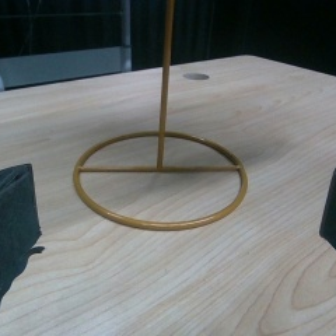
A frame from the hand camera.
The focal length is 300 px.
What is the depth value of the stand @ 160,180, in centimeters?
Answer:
27.5 cm
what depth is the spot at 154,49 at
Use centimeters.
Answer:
243.7 cm
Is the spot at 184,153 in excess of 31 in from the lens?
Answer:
no
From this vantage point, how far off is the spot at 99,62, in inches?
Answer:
70.4 in
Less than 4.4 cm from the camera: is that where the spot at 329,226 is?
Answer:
no
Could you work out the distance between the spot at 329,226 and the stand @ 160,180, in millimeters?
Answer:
191 mm
